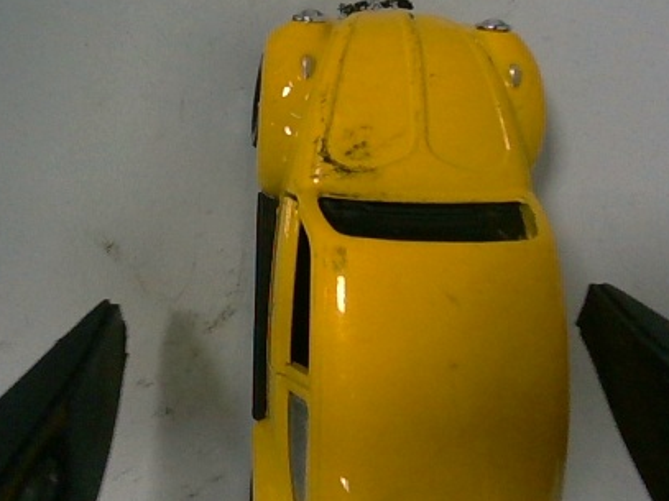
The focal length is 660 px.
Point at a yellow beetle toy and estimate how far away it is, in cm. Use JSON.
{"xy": [411, 303], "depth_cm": 8.6}
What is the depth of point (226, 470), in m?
0.119
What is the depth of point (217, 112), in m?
0.130
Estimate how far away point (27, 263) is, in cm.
12.2
